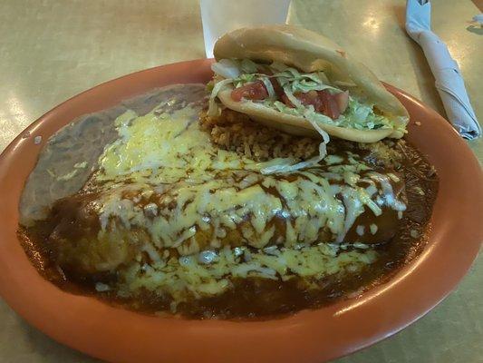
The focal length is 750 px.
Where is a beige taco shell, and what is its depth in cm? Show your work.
Location: (308, 62)
Edge pixels: (219, 40), (408, 120)
Apparent size = √((408 − 219)² + (120 − 40)²) = 205 px
True size ≈ 13.4 cm
Depth = focal length × true size / apparent size = 750 × 13.4 / 205 = 49.0 cm
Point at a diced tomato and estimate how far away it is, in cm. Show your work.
Location: (250, 92)
Edge pixels: (231, 94), (265, 89)
Apparent size = √((265 − 231)² + (94 − 89)²) = 34 px
True size ≈ 2.3 cm
Depth = focal length × true size / apparent size = 750 × 2.3 / 34 = 50.7 cm
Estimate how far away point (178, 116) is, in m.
0.53
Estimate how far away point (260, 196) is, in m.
0.44
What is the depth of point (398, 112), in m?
0.51
